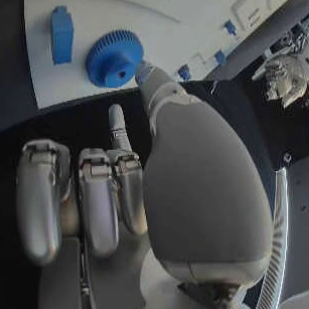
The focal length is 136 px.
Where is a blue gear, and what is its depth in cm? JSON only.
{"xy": [114, 58], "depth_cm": 11.7}
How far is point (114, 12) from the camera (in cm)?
8.8
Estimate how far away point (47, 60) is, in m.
0.085
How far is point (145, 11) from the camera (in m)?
0.101
